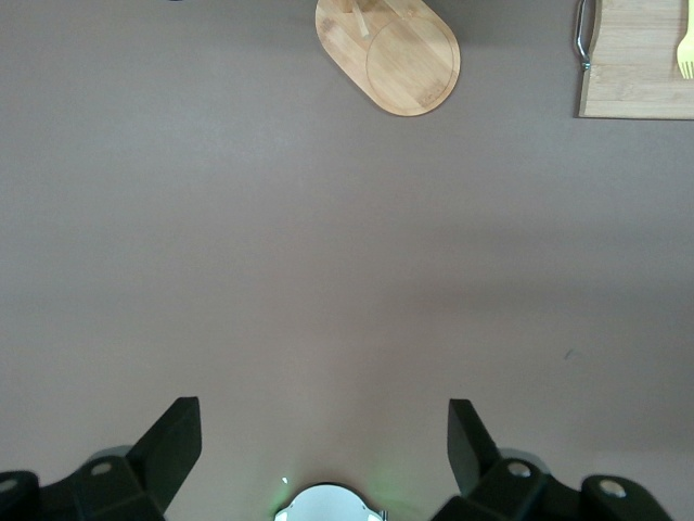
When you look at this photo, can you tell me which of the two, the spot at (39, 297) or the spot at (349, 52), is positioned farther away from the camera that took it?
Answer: The spot at (39, 297).
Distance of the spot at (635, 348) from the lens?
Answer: 66.1 cm.
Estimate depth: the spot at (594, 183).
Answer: 61.0 cm.
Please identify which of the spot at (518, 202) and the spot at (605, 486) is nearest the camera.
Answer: The spot at (605, 486).
